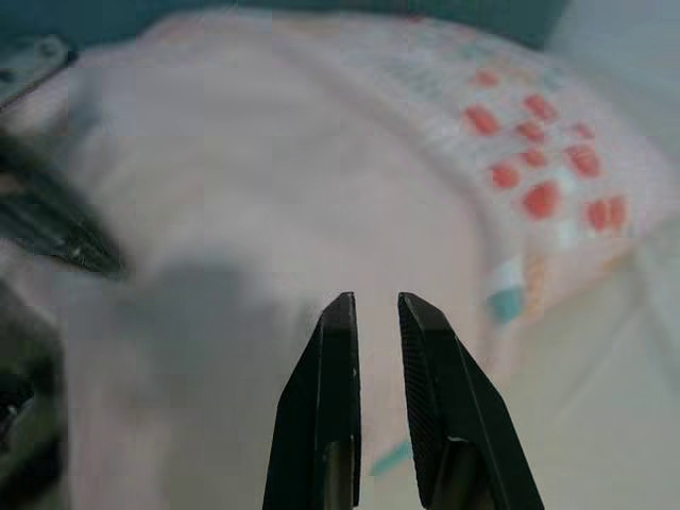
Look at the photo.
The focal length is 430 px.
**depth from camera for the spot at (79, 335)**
Estimated at 21.2 cm.

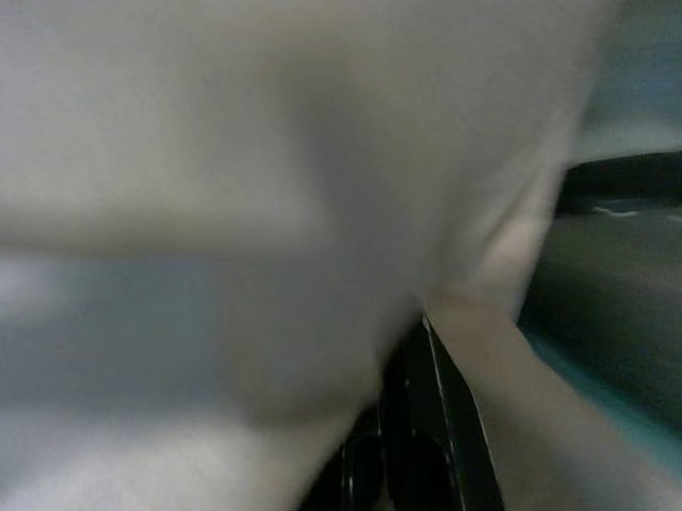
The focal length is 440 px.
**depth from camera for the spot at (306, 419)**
Estimated at 7.1 cm.

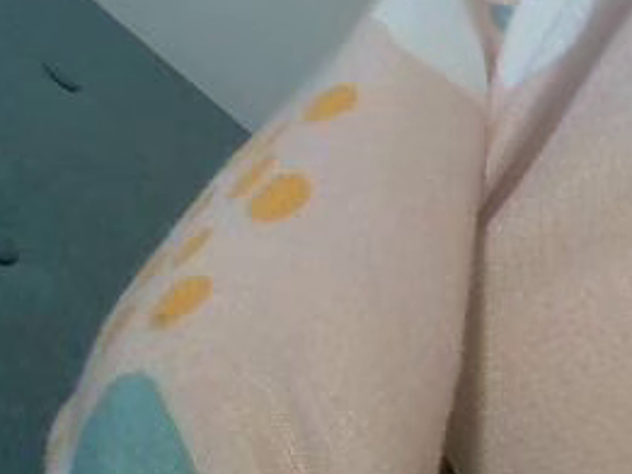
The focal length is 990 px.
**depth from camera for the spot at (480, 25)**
Estimated at 12.7 cm.

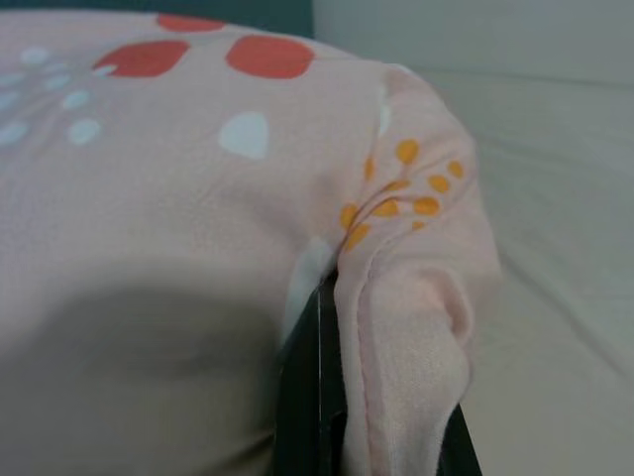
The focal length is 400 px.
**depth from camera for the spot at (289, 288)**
Estimated at 9.0 cm.

